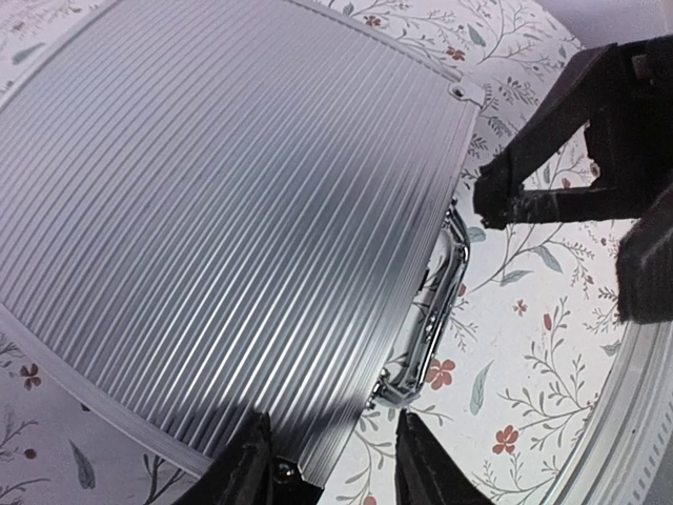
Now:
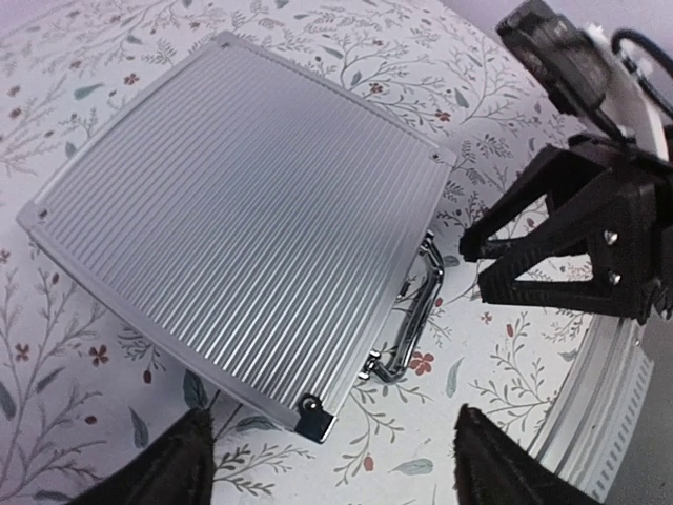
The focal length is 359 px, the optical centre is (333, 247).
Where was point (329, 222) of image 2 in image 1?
[301, 189]
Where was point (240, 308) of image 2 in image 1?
[163, 332]
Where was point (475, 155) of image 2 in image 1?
[498, 100]
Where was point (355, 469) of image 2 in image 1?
out of view
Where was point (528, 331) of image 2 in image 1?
[568, 322]
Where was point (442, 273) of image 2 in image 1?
[467, 250]
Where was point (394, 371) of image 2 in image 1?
[407, 389]
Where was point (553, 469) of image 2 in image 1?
[589, 485]
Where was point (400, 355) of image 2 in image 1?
[414, 365]
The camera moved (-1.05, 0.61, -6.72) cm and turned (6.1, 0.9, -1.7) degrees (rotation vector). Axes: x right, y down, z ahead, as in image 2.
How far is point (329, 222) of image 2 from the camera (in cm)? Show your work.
In image 1: (301, 189)
Lens distortion: small
With the camera's turn undone = (301, 189) rotated by (-6.1, -0.9, 1.7) degrees = (297, 227)
Parallax in x = 297 − 329 = -32 px
Pixels from centre = 297 − 333 = -36 px
Depth = (focal length × move right − pixels from centre × move ahead) ÷ parallax = (359 × (-1.05) − (-36) × (-6.72)) ÷ (-32) = (-376.95 − 241.92) ÷ (-32) = -618.87 ÷ (-32) = 19.3 cm
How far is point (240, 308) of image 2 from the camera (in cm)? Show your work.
In image 1: (163, 332)
Lens distortion: too large to triangulate
Depth ≈ 16.1 cm
